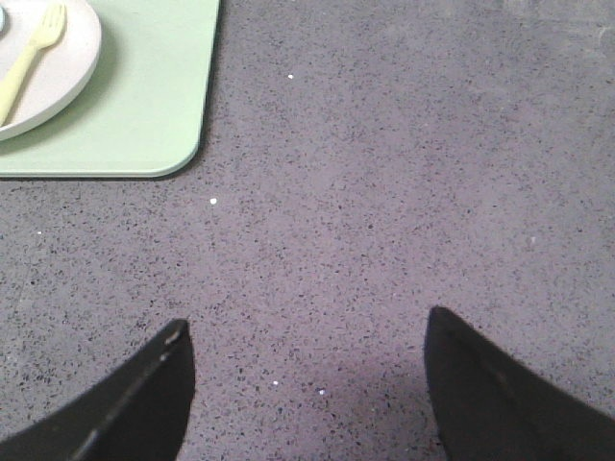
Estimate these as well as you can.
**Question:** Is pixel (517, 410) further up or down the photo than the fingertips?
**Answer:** down

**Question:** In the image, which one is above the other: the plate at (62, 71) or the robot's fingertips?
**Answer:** the plate at (62, 71)

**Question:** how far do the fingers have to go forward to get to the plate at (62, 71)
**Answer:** 34.2 cm

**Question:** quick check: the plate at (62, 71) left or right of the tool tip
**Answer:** left

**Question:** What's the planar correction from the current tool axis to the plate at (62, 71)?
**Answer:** left 21.9 cm, then up 4.5 cm

